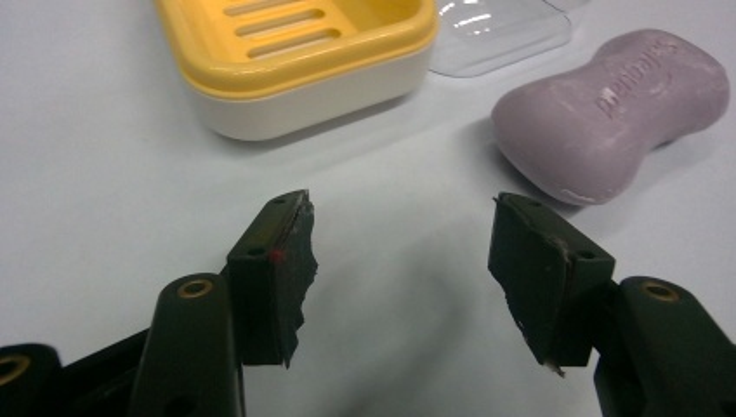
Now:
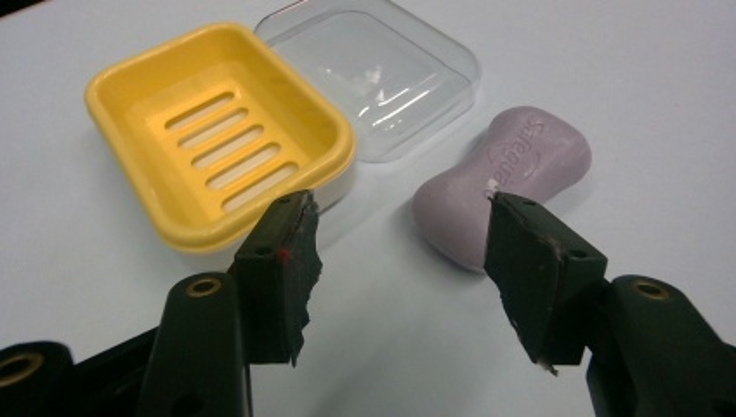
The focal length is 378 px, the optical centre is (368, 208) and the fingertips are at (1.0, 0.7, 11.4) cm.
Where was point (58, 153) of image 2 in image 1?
out of view
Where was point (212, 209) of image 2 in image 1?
[237, 54]
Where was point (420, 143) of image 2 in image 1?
[504, 65]
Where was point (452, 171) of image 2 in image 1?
[554, 75]
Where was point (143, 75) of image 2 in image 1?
out of view
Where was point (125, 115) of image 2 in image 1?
out of view
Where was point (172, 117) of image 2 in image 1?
out of view
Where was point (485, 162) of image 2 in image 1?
[599, 70]
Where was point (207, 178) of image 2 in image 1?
[237, 26]
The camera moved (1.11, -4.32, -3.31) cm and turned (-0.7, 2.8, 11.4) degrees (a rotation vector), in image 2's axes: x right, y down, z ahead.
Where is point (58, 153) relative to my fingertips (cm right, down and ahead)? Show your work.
In image 1: out of view, so can't triangulate
Estimated depth ~ 21.5 cm
Right of the camera ~ -17.9 cm
Down from the camera ~ -3.2 cm
From the fingertips = (right, down, depth) - fingertips = (-17.9, -3.2, 21.5) - (1.0, 0.7, 11.4) = (-18.9, -3.9, 10.1) cm
Between the fingers? no
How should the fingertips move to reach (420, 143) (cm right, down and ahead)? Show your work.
In image 1: (504, 65)
Lens distortion: small
With the camera's turn undone = (504, 65) rotated by (0.7, -2.8, -11.4) degrees = (453, 40)
Shift in y = 40 - 143 = -103 px
Pixels from centre = 40 - 208 = -168 px
Depth = (focal length * move down - pixels from centre * move ahead) / shift = (378 * (-4.32) - (-168) * (-3.31)) / (-103) = (-1632.96 - 556.08) / (-103) = -2189.04 / (-103) = 21.3 cm
Right of the camera = (x - centre x) * depth / focal length = (420 - 368) * 21.3 / 378 = 2.9 cm
Down from the camera = (y - centre y) * depth / focal length = (143 - 208) * 21.3 / 378 = -3.7 cm
From the fingertips = (right, down, depth) - fingertips = (2.9, -3.7, 21.3) - (1.0, 0.7, 11.4) = (1.9, -4.4, 9.9) cm
Between the fingers? no
